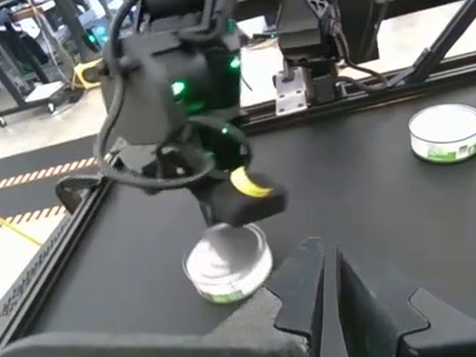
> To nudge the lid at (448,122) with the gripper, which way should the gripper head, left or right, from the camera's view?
right
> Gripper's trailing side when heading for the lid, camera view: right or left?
left
